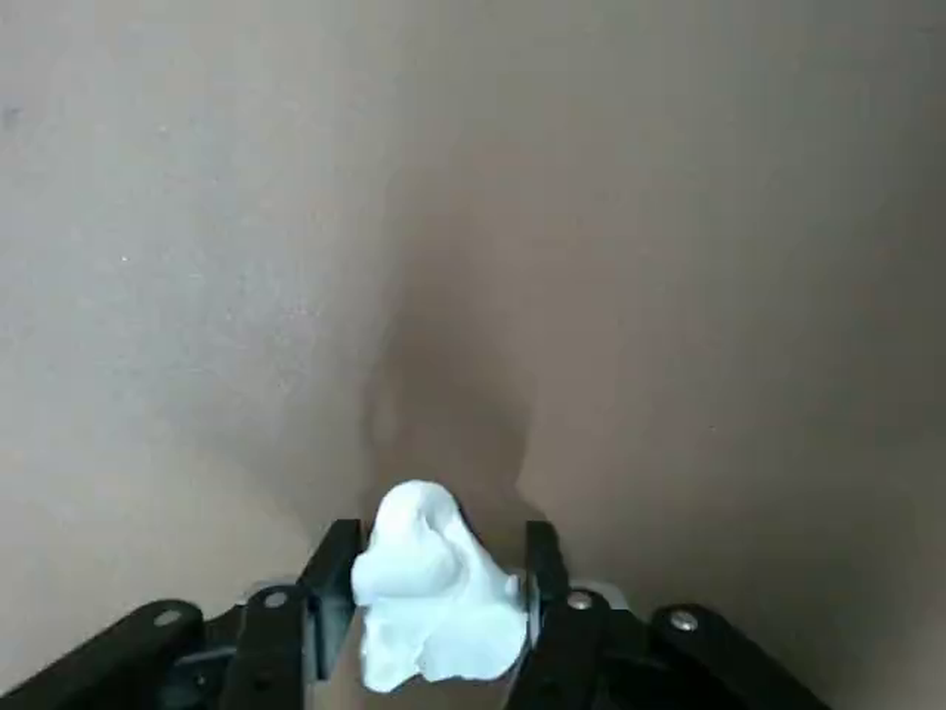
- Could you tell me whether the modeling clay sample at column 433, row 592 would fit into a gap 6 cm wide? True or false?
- true
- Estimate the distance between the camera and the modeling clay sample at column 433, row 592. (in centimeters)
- 13.2 cm.
